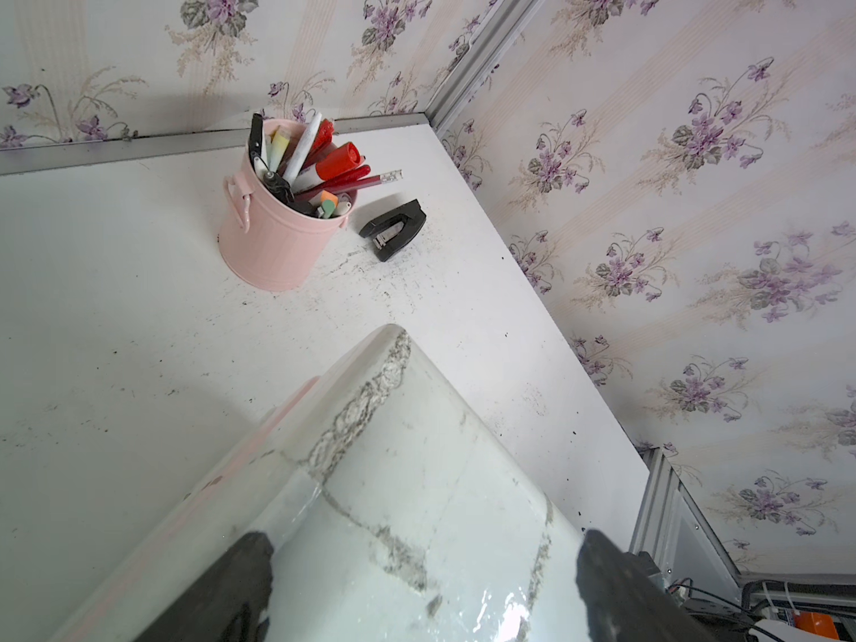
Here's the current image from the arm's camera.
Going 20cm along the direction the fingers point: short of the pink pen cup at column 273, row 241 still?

yes

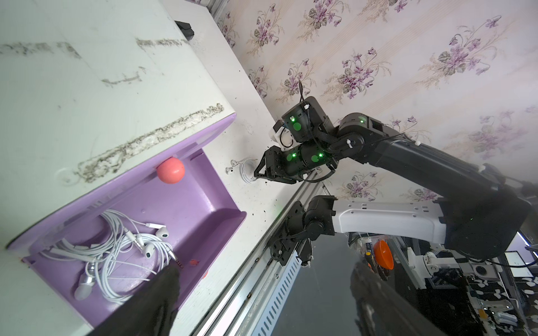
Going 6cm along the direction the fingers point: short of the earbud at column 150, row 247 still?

yes

